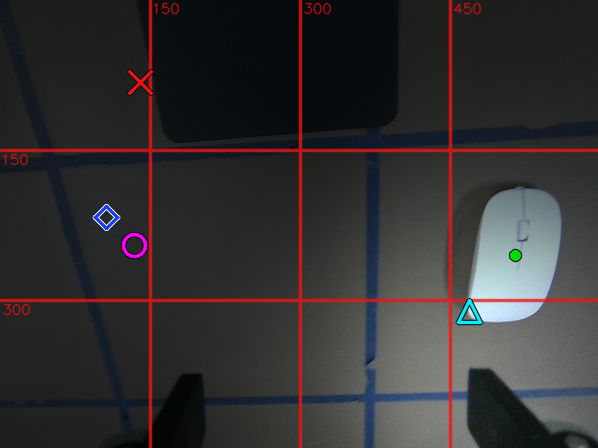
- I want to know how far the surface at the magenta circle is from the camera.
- 34.4 cm
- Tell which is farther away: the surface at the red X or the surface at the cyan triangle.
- the surface at the cyan triangle
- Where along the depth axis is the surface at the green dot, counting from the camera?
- 31.4 cm
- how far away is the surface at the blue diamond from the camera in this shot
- 33.6 cm
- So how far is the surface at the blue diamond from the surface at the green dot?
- 31.0 cm
